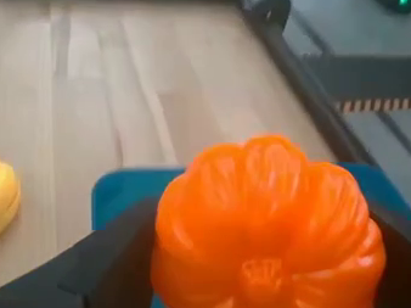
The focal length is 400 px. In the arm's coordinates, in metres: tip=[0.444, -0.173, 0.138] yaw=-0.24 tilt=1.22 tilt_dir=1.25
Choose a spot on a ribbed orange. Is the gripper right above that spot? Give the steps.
Ribbed orange: at (267, 247)
Where the gripper would land: (251, 222)
Error right in the picture ≈ -0.003 m
Error up in the picture ≈ -0.020 m
Picture right, in the arm's axes = (cos(yaw), sin(yaw)) = (cos(-0.24), sin(-0.24)) = (0.971, -0.238)
Picture up, in the arm's axes = (-sin(yaw), cos(yaw)) = (0.238, 0.971)
Move = error right × picture right + error up × picture up = -0.003 × (0.971, -0.238) + (-0.020) × (0.238, 0.971) = (-0.008, -0.019) m
Goal = tip + move = (0.444, -0.173) + (-0.008, -0.019) = (0.436, -0.192) m
Distance to move = √((-0.008)² + (-0.019)²) = 0.021 m
Lined up (within 0.02 m)? 0.021 ≥ 0.02, so no
